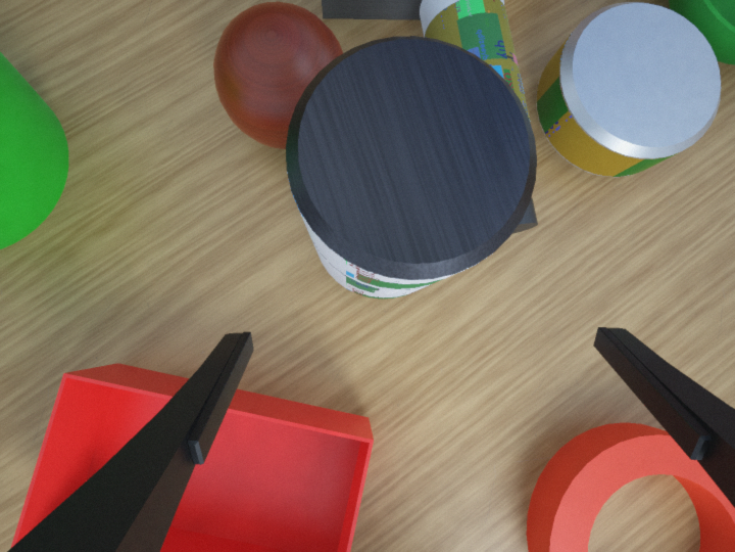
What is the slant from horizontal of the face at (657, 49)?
0°
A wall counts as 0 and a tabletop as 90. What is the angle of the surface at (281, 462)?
90°
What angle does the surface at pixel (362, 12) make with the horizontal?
90°
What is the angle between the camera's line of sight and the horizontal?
83°
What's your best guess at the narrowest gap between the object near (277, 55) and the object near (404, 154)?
1.5 centimetres
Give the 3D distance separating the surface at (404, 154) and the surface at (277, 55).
8.9 centimetres
